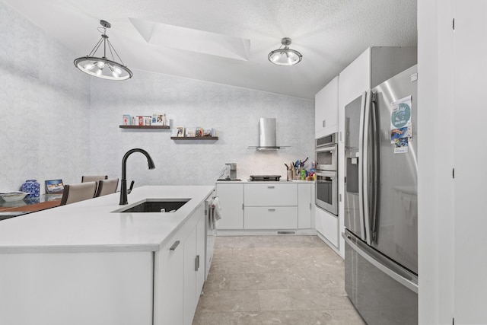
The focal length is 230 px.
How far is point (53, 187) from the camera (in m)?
3.432
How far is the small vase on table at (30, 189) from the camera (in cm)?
303.7
